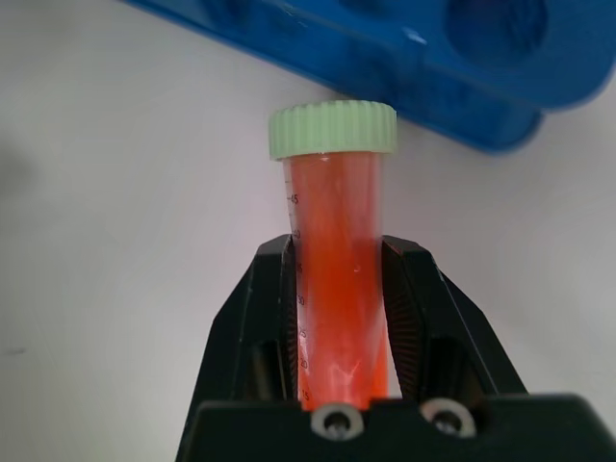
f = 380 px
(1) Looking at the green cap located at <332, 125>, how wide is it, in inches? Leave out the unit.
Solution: 0.4
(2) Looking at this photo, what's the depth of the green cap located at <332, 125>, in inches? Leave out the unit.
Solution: 3.2
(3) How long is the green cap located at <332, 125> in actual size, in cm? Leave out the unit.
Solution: 3.0
